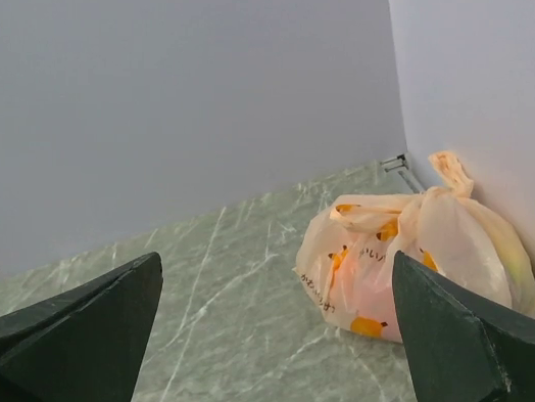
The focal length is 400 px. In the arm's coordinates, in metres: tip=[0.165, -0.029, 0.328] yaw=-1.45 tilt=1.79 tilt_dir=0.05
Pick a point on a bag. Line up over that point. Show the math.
Bag: at (454, 232)
Where the gripper would land: below the image
Gap right in the image ≈ 0.127 m
Gap up in the image ≈ 0.223 m
Image right, in the arm's axes = (cos(yaw), sin(yaw)) = (cos(-1.45), sin(-1.45)) = (0.121, -0.993)
Image up, in the arm's axes = (-sin(yaw), cos(yaw)) = (0.993, 0.121)
Move = gap right × image right + gap up × image up = 0.127 × (0.121, -0.993) + 0.223 × (0.993, 0.121) = (0.237, -0.099) m
Target = tip + move = (0.165, -0.029) + (0.237, -0.099) = (0.402, -0.128) m
Distance to move = √(0.237² + (-0.099)²) = 0.257 m
Lined up before moving (within 0.02 m)? 0.257 ≥ 0.02, so no
